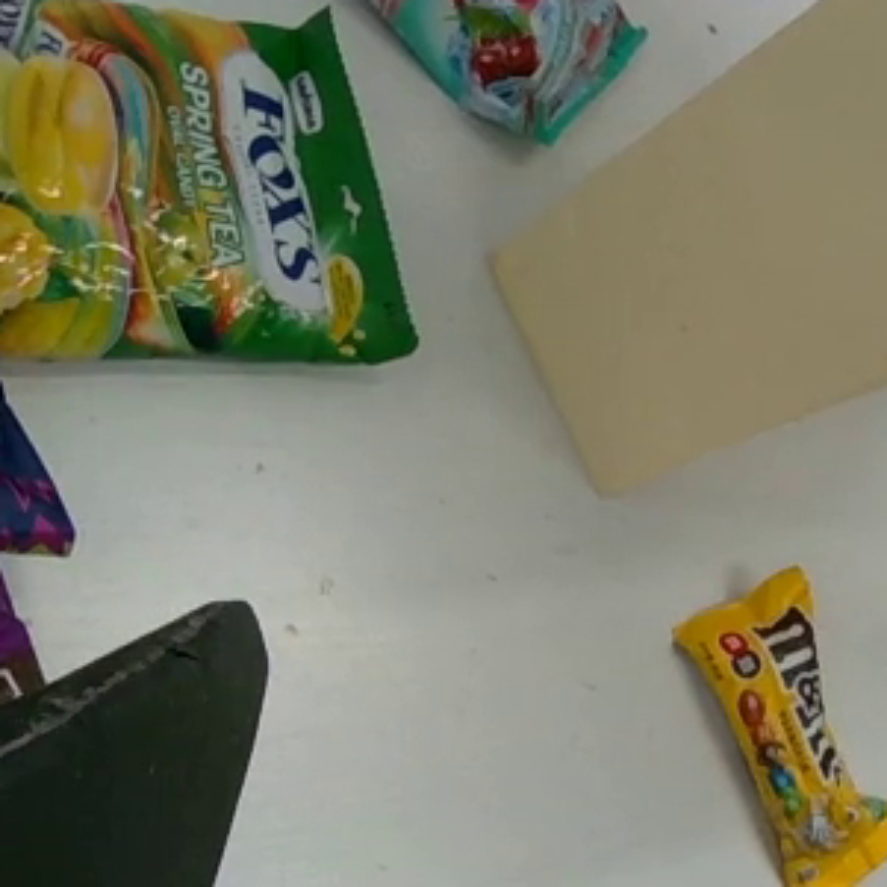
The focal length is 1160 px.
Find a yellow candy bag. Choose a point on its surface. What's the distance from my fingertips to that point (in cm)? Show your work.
Where the fingertips would meet: pixel (572, 634), depth: about 14.9 cm
Yellow candy bag: pixel (791, 729), depth: about 46.6 cm
Ahead = object depth - fingertip depth = 46.6 - 14.9 = 31.7 cm
Right of the fingertips: about 7.7 cm
Down from the fingertips: about 7.4 cm
Total distance = sqrt(ahead^2 + right^2 + down^2) = sqrt(31.7^2 + 7.7^2 + 7.4^2) = 33.5 cm
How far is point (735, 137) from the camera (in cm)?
38.8
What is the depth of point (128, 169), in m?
0.35
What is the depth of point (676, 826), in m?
0.45
